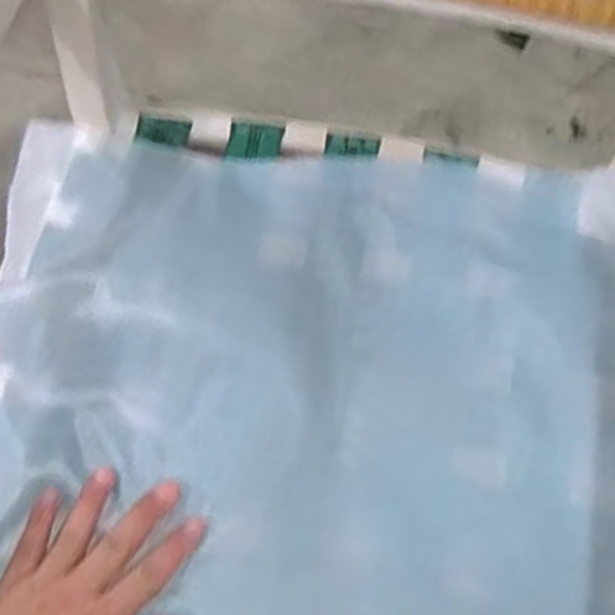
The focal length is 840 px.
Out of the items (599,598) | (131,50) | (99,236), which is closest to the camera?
(599,598)

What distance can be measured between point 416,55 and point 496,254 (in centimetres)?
68.5

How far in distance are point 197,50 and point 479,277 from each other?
0.716 meters

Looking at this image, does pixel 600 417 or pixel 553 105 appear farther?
pixel 553 105

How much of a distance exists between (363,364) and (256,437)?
9.8cm

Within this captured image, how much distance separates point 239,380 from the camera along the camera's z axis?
24.97 inches

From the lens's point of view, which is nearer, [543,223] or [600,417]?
[600,417]

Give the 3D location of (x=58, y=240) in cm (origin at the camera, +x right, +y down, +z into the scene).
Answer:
(-20.1, -5.4, 67.4)

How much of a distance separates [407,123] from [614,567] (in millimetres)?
792

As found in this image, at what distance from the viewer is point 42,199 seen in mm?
702

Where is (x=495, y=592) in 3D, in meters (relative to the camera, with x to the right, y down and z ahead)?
(0.129, 0.194, 0.600)

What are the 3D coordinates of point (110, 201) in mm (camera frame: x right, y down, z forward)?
(-162, -88, 687)

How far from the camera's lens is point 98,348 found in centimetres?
63.2

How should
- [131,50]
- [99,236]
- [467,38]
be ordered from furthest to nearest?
1. [467,38]
2. [131,50]
3. [99,236]

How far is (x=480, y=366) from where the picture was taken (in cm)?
65.7

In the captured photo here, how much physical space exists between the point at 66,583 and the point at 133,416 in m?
0.122

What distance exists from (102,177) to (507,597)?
1.469ft

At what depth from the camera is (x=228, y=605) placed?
0.589 metres

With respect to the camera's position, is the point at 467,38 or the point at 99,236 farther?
the point at 467,38

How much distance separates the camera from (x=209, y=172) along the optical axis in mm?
715

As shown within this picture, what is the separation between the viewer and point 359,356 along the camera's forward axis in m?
0.650

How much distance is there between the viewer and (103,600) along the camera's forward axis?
0.565 metres

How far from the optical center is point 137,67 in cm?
118.0
